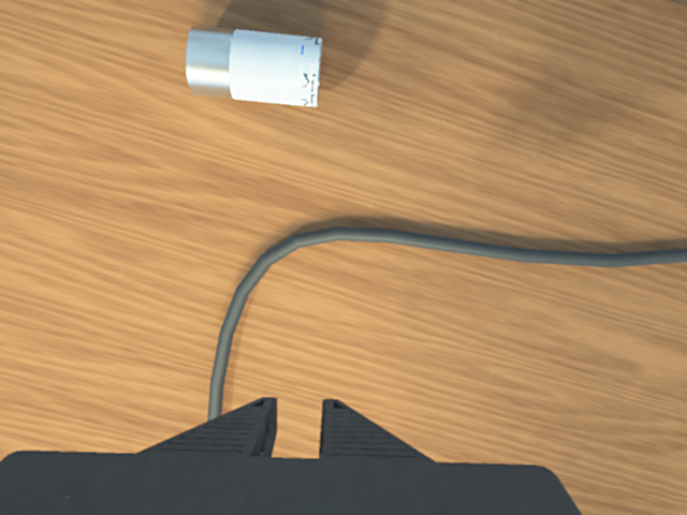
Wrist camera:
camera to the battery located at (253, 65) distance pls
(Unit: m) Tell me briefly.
Approximately 0.197 m.

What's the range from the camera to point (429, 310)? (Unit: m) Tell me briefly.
About 0.246 m from the camera.

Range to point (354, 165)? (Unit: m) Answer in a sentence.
Its depth is about 0.231 m.

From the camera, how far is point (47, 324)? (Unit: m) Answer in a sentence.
That's 0.243 m.

